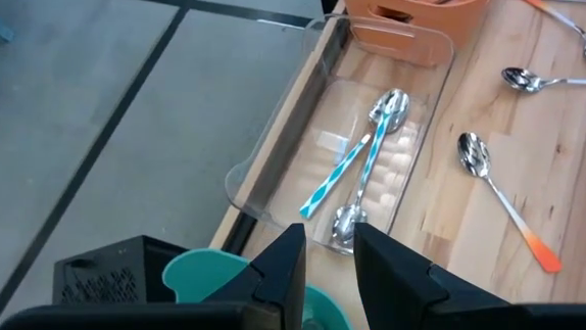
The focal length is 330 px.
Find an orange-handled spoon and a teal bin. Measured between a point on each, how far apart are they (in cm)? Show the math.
Orange-handled spoon: pixel (472, 147), depth ≈ 37.7 cm
Teal bin: pixel (201, 269), depth ≈ 32.4 cm
Difference in the image plane ≈ 31.9 cm
Depth difference = 37.7 - 32.4 = 5.3 cm
Total distance = √(difference in the image plane² + depth difference²) = √(31.9² + 5.3²) = 32.3 cm
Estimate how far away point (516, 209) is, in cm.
36.2
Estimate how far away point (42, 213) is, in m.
1.55
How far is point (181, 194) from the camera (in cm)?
142.3
